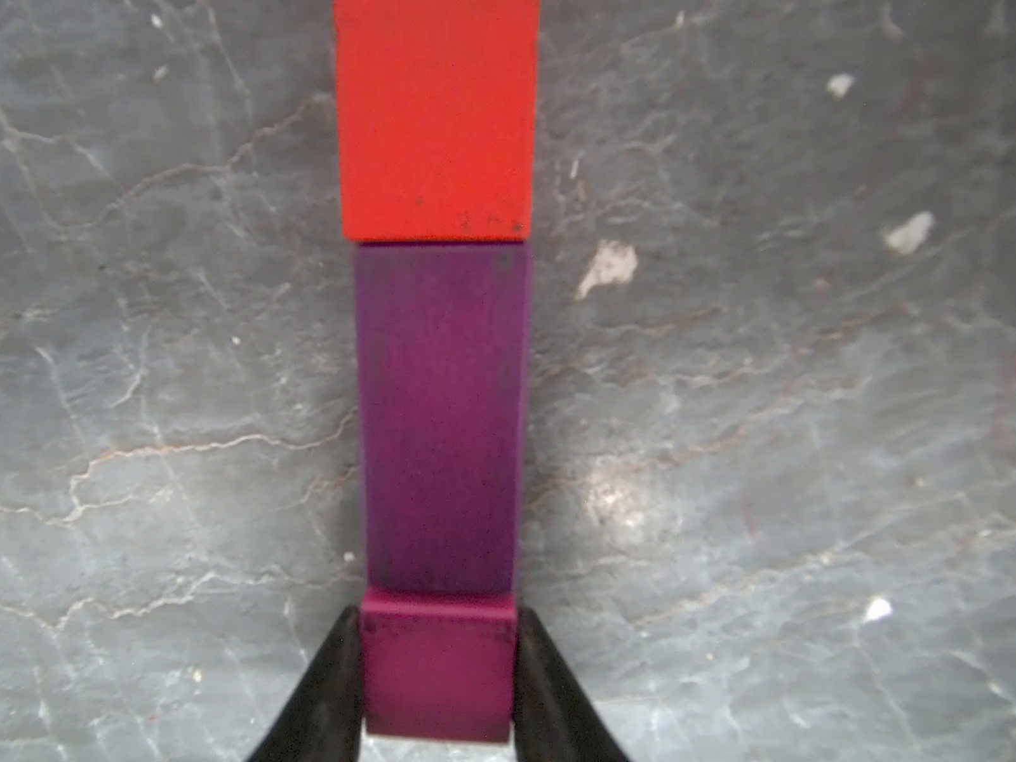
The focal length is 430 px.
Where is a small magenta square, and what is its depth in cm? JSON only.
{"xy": [438, 651], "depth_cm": 7.9}
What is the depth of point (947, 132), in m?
0.072
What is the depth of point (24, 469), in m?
0.097
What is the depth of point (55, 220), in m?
0.085
